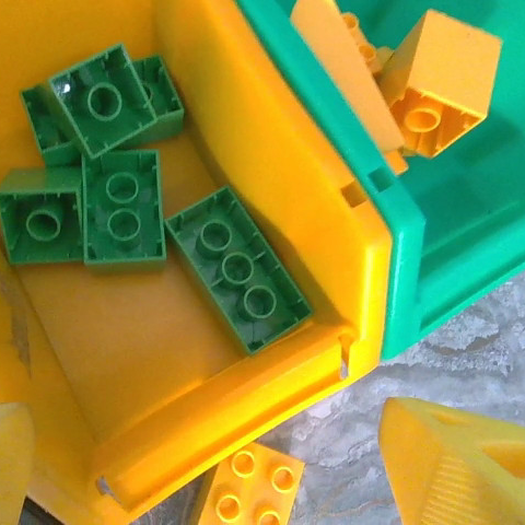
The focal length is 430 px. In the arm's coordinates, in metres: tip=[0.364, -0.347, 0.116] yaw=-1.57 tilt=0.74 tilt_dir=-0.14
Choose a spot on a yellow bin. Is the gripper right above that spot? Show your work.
Yellow bin: at (136, 385)
Going straight down, the gripper lands at: (186, 413)
Error right in the picture ≈ -0.017 m
Error up in the picture ≈ 0.009 m
Picture right, in the arm's axes = (cos(yaw), sin(yaw)) = (cos(-1.57), sin(-1.57)) = (0.001, -1.000)
Picture up, in the arm's axes = (-sin(yaw), cos(yaw)) = (1.000, 0.001)
Move = error right × picture right + error up × picture up = -0.017 × (0.001, -1.000) + 0.009 × (1.000, 0.001) = (0.009, 0.017) m
New position = tip + move = (0.364, -0.347) + (0.009, 0.017) = (0.373, -0.330) m
Distance to move = √(0.009² + 0.017²) = 0.019 m
Lined up (within 0.02 m)? 0.019 < 0.02, so yes
